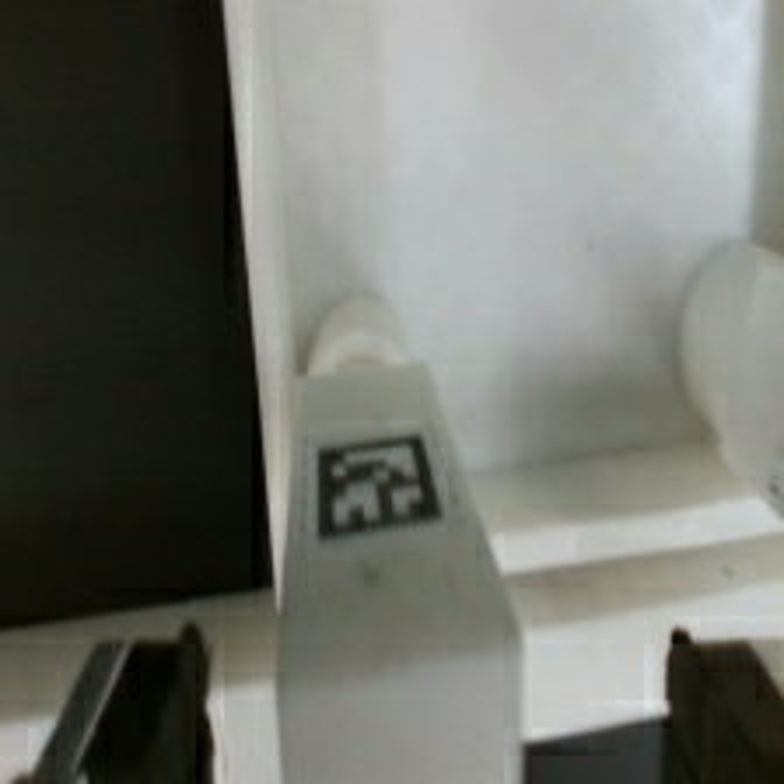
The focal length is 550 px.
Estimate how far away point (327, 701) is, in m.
0.07
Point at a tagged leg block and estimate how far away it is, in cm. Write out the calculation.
Pixel: (379, 526)
Edges: (285, 575), (498, 575)
Apparent size = 498 − 285 = 213 px
Real size ≈ 3.2 cm
Depth = focal length × real size / apparent size = 550 × 3.2 / 213 = 8.3 cm
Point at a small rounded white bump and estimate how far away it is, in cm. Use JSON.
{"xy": [351, 341], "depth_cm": 14.6}
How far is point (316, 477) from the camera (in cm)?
10.0
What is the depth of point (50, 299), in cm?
16.2
